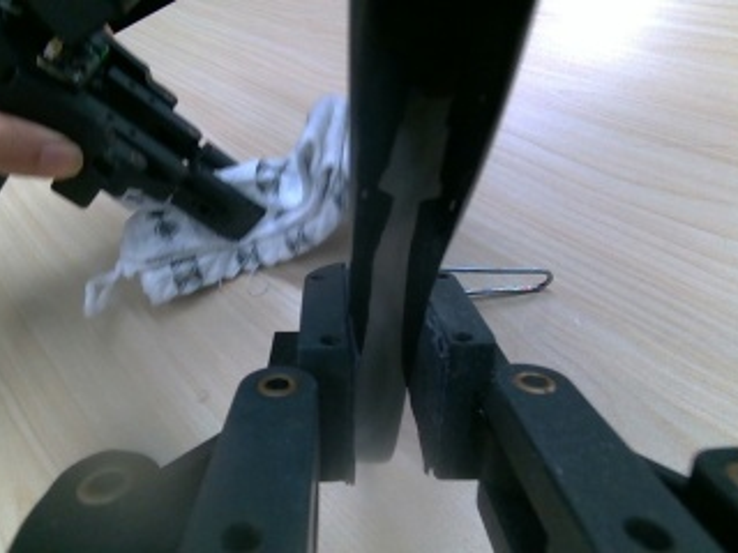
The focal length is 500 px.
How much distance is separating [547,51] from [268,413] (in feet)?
1.154

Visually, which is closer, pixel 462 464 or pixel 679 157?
pixel 462 464

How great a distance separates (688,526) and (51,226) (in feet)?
1.138

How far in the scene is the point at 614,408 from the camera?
19.0cm

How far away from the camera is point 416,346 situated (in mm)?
89

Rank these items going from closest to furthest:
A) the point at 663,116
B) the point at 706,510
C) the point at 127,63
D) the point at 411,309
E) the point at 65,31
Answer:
the point at 706,510, the point at 411,309, the point at 65,31, the point at 127,63, the point at 663,116

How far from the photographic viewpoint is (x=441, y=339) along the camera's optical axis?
0.081 m

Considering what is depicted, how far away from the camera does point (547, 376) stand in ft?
0.247

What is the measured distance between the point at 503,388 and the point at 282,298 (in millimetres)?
181

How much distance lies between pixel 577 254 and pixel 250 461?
212 millimetres

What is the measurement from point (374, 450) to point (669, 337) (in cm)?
14.5

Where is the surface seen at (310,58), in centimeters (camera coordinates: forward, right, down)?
(38.6, -4.6, -16.9)

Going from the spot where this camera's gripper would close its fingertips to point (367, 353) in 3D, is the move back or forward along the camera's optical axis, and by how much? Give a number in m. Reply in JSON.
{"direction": "back", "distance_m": 0.024}

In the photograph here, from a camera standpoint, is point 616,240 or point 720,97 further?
point 720,97

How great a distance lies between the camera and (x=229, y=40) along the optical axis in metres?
0.427

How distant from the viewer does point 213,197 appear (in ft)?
0.747

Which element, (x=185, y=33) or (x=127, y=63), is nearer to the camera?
(x=127, y=63)

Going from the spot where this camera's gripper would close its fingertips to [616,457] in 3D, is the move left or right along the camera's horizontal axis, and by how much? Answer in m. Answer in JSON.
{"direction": "right", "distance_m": 0.028}

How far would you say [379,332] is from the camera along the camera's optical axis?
0.277 ft

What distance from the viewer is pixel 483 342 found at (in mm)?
77

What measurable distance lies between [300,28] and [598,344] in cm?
35.3

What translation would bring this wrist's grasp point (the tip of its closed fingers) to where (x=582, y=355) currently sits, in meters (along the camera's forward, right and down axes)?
(0.092, 0.084, 0.025)

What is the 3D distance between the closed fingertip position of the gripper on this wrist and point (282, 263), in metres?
0.150

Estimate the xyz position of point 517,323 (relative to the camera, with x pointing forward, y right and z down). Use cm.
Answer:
(21.7, 6.2, 2.0)

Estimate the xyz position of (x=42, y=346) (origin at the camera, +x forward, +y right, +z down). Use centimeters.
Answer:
(24.2, -16.6, 3.6)

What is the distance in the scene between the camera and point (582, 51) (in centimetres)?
33.7

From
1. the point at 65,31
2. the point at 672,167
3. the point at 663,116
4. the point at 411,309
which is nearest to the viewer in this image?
the point at 411,309
